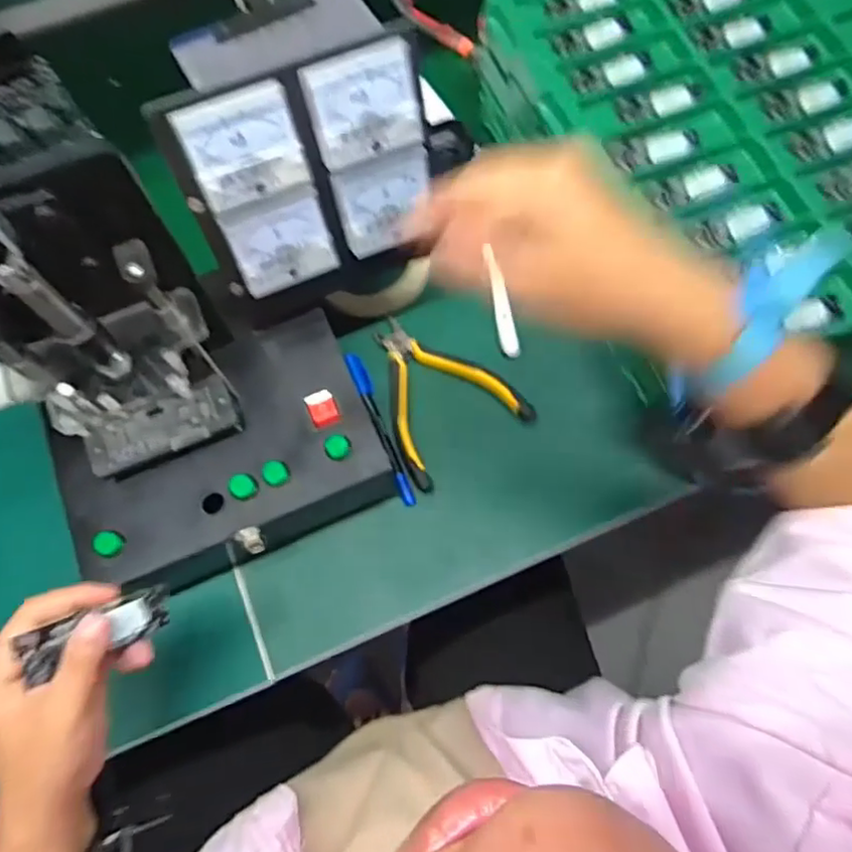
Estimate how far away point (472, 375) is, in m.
0.504
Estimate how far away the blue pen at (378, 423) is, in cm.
50.5
